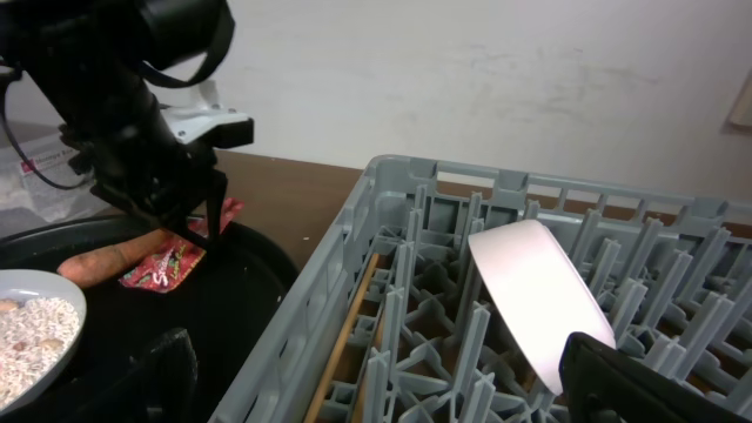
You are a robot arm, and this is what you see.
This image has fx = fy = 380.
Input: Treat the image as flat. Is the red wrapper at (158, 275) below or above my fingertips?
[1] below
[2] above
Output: [2]
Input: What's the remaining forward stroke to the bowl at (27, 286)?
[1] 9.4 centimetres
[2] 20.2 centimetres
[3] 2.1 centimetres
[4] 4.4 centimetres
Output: [2]
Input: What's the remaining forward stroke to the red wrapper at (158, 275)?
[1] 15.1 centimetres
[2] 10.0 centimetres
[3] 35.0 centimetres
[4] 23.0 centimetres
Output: [4]
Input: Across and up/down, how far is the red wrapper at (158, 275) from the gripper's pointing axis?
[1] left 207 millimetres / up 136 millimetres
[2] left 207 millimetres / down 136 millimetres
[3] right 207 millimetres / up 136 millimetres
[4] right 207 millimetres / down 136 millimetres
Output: [2]
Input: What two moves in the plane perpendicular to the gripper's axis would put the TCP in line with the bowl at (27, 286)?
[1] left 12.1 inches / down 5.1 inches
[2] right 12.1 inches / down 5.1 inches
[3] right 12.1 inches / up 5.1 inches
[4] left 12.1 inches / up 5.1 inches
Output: [1]
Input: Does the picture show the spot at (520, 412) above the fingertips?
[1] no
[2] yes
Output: [1]
